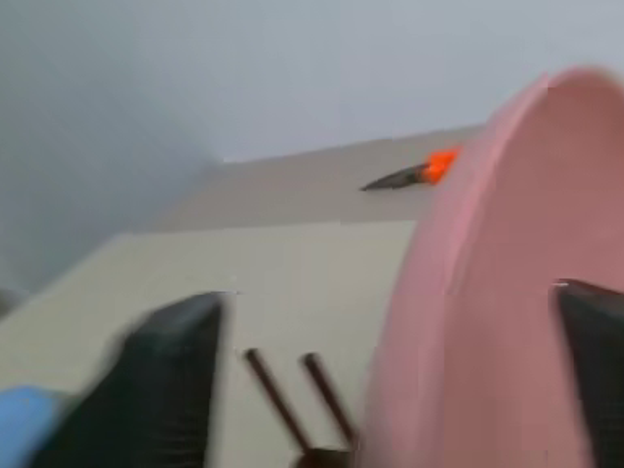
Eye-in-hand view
The spot at pixel (x=334, y=405) appears at a camera distance of 28.5 cm.
The z-distance from the camera to the spot at pixel (x=579, y=381) is 8.8 cm.
Measured from the camera, the spot at pixel (x=404, y=305) is 9.4 cm away.
